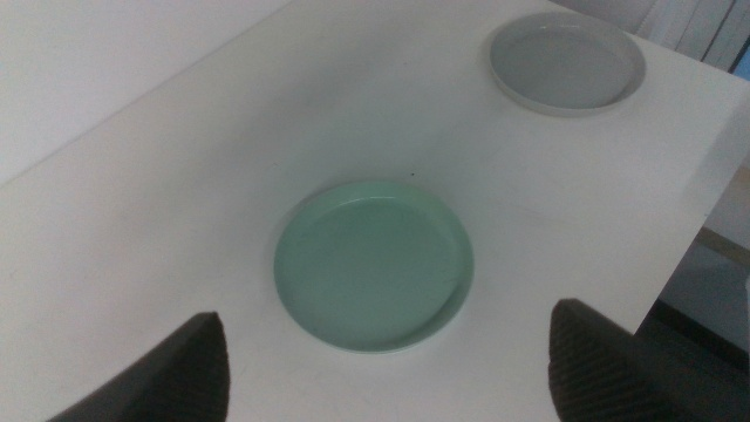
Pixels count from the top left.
Does the pale mint green bowl at (373, 265) stretch wider than 40cm? (yes/no)
No.
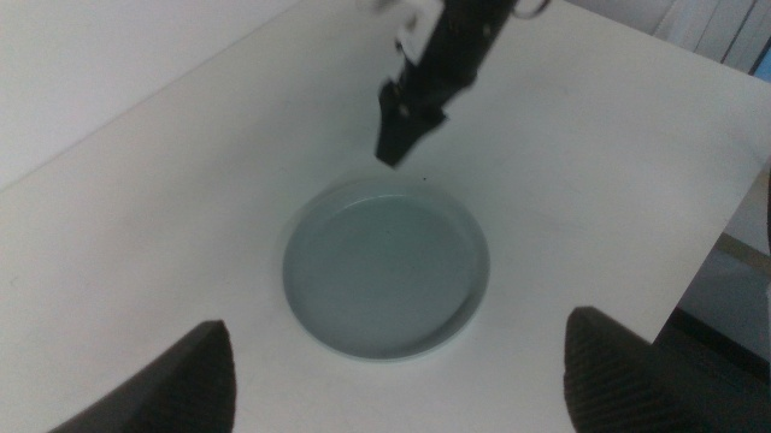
Does the grey bowl at (387, 259) stretch wider than 33cm? (yes/no)
No.
